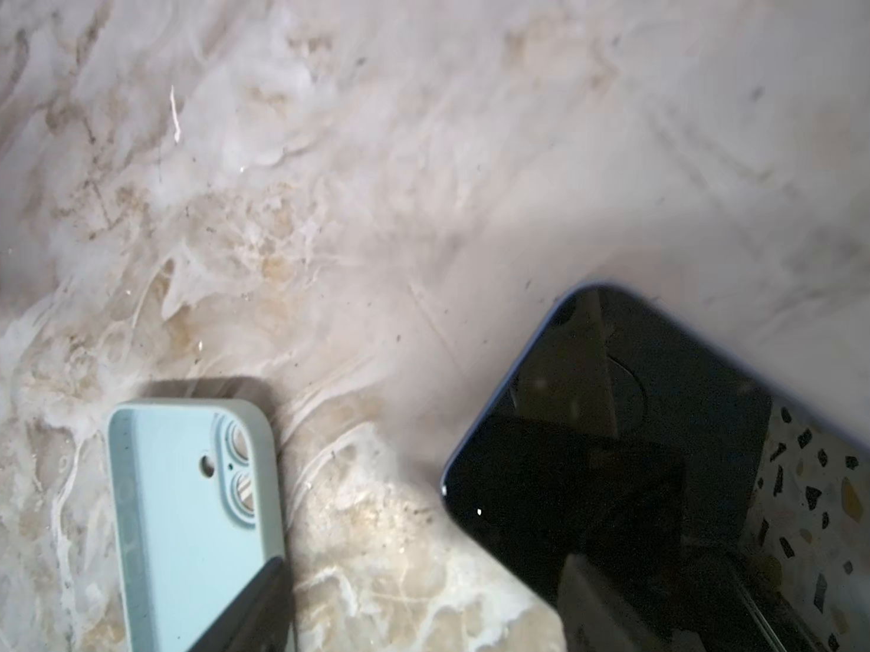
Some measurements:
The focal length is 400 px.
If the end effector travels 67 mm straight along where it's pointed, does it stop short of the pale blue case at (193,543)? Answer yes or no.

no

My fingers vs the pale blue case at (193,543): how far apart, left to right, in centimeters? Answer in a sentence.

For the fingers to line up with the pale blue case at (193,543), the hand should shift 8.8 cm left.

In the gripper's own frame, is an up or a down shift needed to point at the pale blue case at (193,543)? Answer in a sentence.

To aim directly at the pale blue case at (193,543), the end effector must shift, in its own frame, down.

